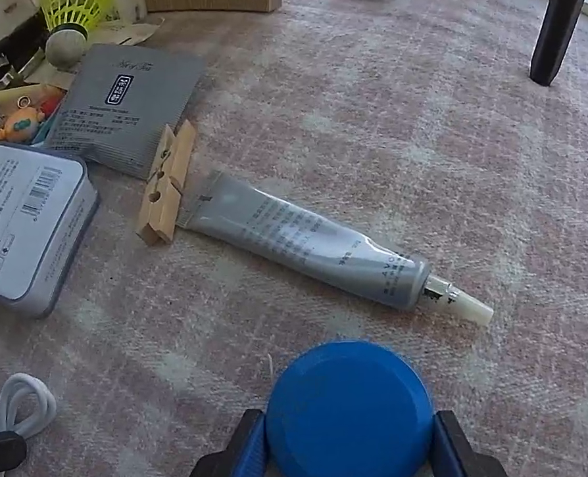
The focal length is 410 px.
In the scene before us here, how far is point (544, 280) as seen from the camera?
0.426ft

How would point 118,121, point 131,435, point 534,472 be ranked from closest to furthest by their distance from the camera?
point 534,472 → point 131,435 → point 118,121

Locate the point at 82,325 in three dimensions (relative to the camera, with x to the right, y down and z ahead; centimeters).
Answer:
(-8.7, 3.1, 14.6)

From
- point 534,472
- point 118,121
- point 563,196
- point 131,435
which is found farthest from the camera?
point 118,121

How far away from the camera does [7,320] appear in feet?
0.51

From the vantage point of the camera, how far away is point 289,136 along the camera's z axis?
177 millimetres

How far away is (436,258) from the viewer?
14.0cm

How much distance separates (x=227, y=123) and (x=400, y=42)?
10.8 centimetres

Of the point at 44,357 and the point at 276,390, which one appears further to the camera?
the point at 44,357

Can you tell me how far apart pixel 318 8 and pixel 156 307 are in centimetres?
20.8

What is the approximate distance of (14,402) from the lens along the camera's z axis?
0.413 ft

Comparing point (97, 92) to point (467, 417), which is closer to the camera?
point (467, 417)

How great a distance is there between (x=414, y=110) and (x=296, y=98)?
0.06 meters

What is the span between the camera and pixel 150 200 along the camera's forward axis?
15.8 cm

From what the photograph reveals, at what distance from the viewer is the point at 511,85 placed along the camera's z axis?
0.602 ft

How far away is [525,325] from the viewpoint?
122 millimetres

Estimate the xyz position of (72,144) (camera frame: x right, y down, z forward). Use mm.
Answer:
(-107, -50, 172)

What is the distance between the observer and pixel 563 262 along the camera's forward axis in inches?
5.20

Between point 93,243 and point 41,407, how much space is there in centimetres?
7.3

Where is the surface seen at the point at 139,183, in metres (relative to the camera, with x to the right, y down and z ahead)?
(-0.071, -0.027, 0.178)

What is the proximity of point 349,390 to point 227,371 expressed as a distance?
4.4 centimetres

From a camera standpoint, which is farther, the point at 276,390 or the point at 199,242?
the point at 199,242

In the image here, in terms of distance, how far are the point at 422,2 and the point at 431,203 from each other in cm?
17.3
